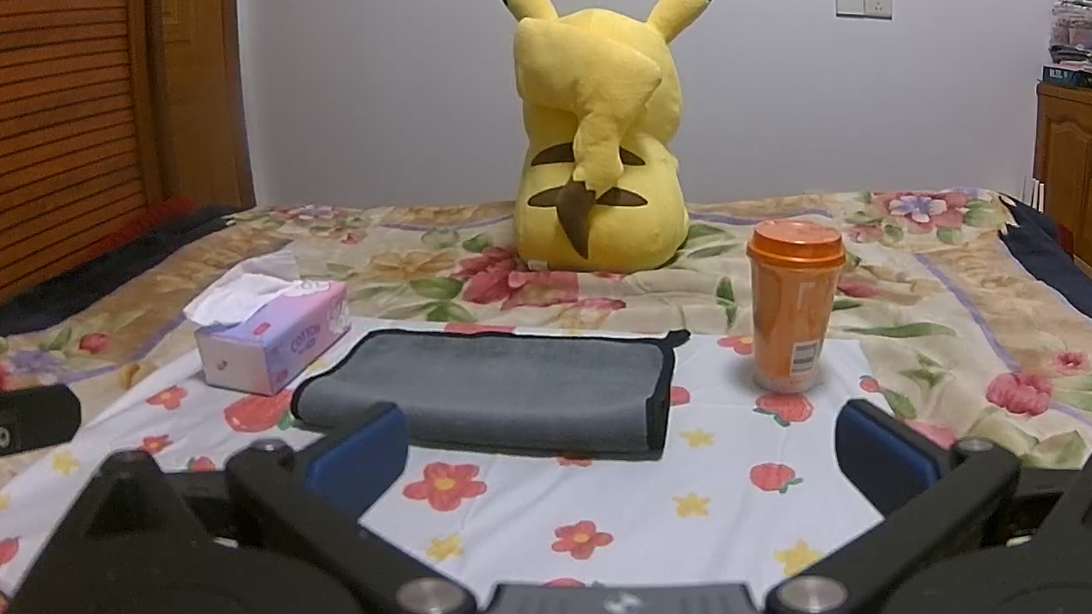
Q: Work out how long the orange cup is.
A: roughly 147 mm
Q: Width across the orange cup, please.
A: roughly 65 mm
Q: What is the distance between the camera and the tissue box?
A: roughly 517 mm
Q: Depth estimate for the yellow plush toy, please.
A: roughly 841 mm
